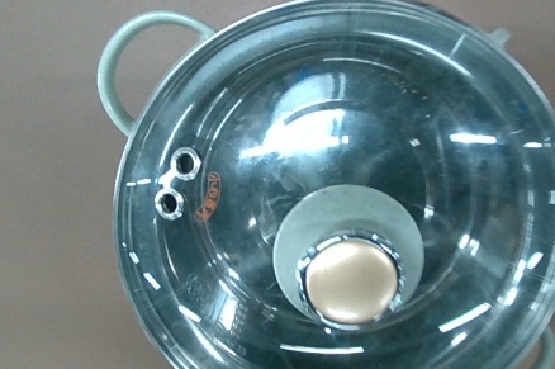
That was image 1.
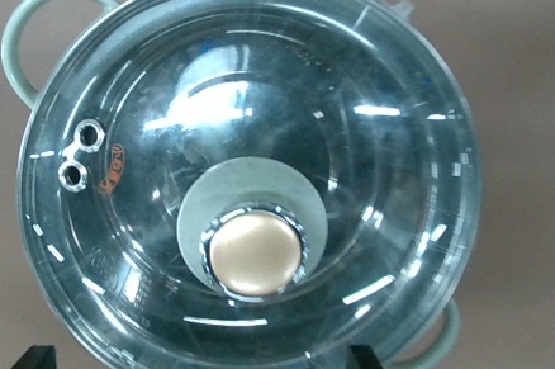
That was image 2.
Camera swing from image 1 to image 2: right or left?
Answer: Right
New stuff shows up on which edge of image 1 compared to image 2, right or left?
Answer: Left
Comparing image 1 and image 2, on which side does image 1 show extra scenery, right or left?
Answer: Left
